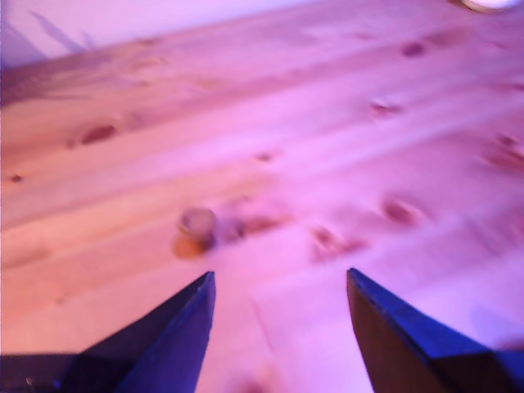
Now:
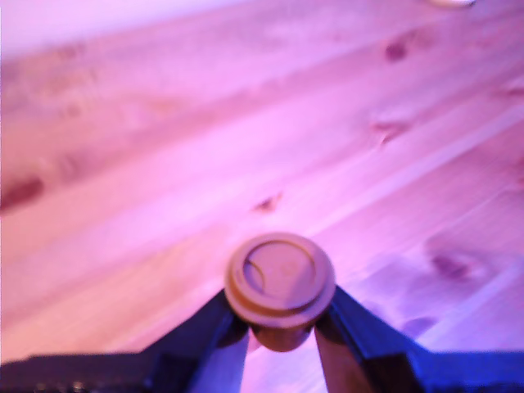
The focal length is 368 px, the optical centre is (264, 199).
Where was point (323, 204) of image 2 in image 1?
[310, 160]
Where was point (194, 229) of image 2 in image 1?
[208, 167]
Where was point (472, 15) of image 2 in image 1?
[503, 21]
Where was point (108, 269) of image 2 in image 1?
[145, 185]
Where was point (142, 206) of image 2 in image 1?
[176, 149]
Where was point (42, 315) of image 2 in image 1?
[98, 206]
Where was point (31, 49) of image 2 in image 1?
[122, 38]
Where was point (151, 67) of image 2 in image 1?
[207, 55]
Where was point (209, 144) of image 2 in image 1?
[235, 112]
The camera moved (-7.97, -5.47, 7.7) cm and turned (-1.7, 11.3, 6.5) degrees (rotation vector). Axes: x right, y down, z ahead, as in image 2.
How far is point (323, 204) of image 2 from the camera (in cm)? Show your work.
Match in image 1: (310, 160)
Lens distortion: small
With the camera's turn undone = (310, 160) rotated by (1.7, -11.3, -6.5) degrees = (232, 148)
Disparity in x = 232 - 323 = -91 px
Pixels from centre = 232 - 264 = -32 px
Depth = (focal length × move right - pixels from centre × move ahead) / disparity = (368 × (-7.97) - (-32) × 7.7) / (-91) = (-2932.96 - (-246.4)) / (-91) = -2686.56 / (-91) = 29.5 cm
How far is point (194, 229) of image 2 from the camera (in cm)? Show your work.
Match in image 1: (208, 167)
Lens distortion: small
With the camera's turn undone = (208, 167) rotated by (1.7, -11.3, -6.5) degrees = (126, 165)
Disparity in x = 126 - 194 = -68 px
Pixels from centre = 126 - 264 = -138 px
Depth = (focal length × move right - pixels from centre × move ahead) / disparity = (368 × (-7.97) - (-138) × 7.7) / (-68) = (-2932.96 - (-1062.6)) / (-68) = -1870.36 / (-68) = 27.5 cm
